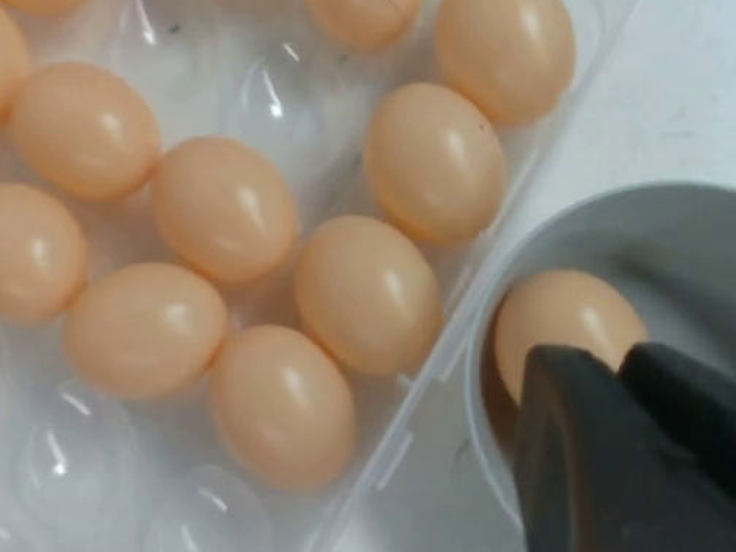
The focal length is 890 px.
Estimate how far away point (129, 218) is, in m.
0.311
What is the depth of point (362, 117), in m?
0.322
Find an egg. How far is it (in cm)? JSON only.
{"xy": [284, 409], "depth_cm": 25.6}
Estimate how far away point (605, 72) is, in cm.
32.5
